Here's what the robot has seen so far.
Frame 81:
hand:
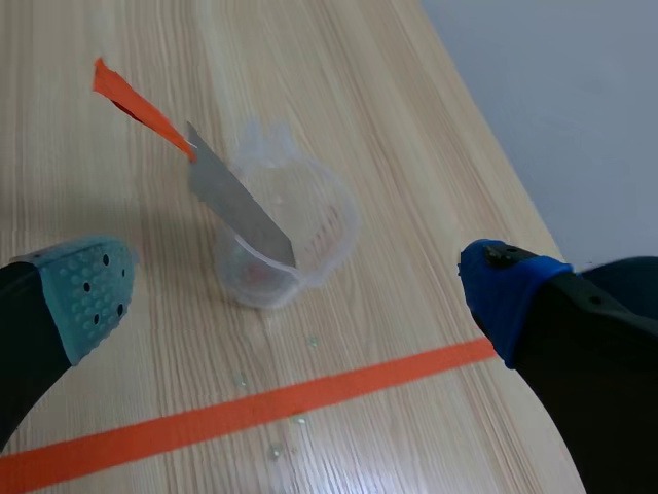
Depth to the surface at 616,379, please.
Approx. 6.7 cm
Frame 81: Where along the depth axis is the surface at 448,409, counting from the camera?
Approx. 34.0 cm
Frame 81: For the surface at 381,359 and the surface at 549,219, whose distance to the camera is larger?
The surface at 549,219
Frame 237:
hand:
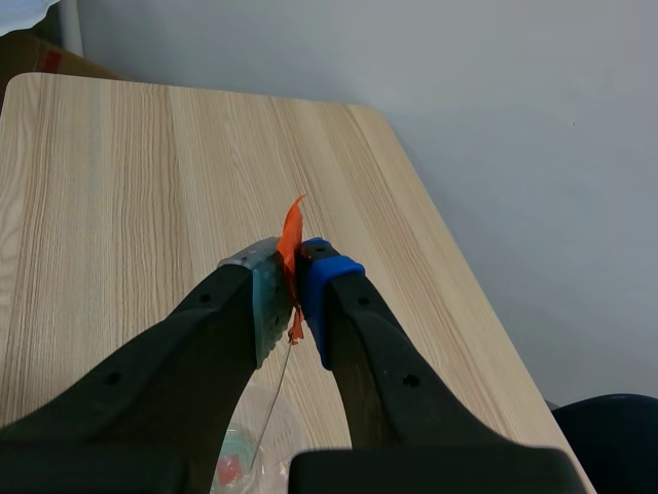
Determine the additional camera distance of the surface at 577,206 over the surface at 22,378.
Approx. 47.7 cm
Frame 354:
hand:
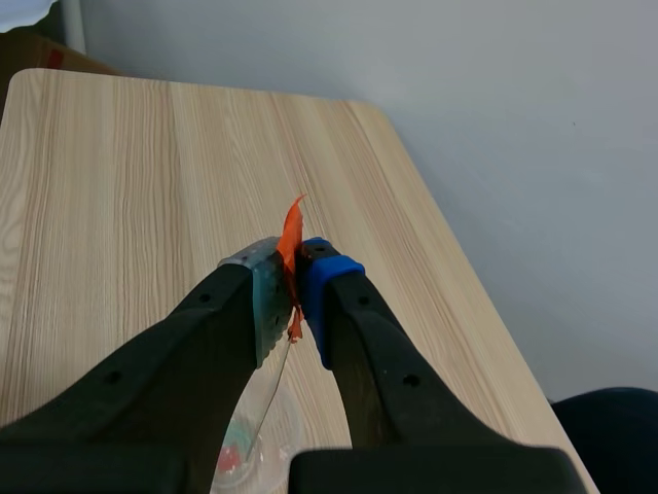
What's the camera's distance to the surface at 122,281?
Approx. 42.8 cm
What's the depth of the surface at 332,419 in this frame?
Approx. 41.3 cm
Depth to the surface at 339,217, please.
Approx. 59.1 cm
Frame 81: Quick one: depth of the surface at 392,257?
Approx. 39.5 cm
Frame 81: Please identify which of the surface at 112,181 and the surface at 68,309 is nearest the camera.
The surface at 68,309
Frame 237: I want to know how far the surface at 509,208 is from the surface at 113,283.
Approx. 77.8 cm
